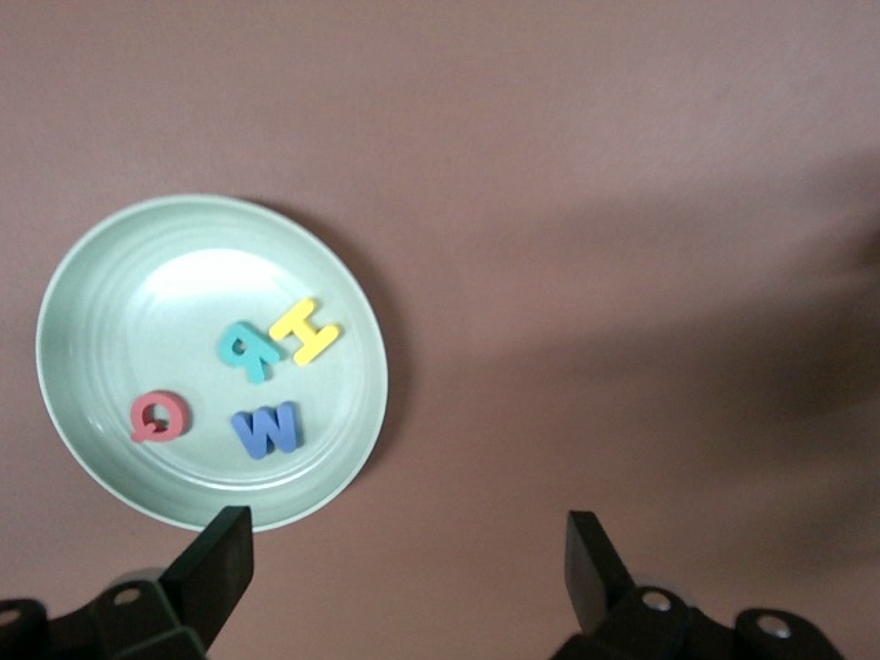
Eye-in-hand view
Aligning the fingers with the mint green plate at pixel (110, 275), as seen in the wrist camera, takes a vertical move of 0.084 m up.
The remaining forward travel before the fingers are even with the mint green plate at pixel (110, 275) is 0.146 m.
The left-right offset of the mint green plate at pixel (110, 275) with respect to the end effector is 0.181 m left.
